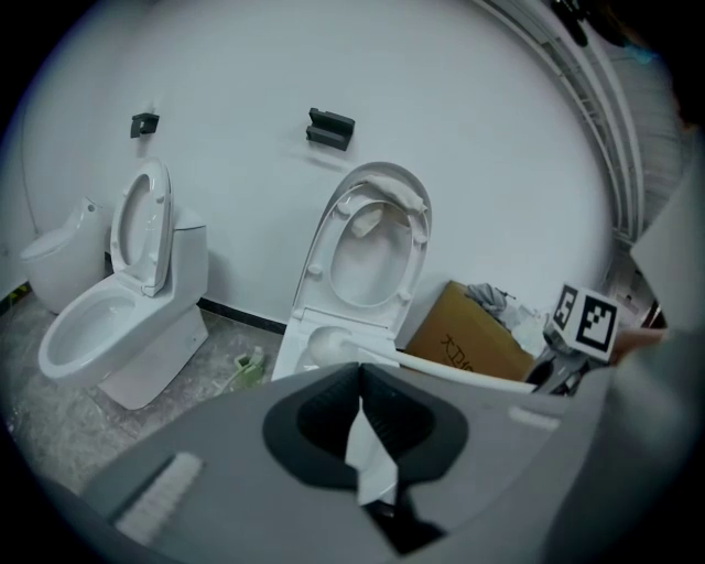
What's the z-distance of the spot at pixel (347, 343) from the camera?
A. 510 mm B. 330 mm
B. 330 mm
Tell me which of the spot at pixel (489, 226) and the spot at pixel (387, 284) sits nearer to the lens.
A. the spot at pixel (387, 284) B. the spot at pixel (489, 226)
A. the spot at pixel (387, 284)
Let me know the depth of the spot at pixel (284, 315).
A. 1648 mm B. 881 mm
B. 881 mm
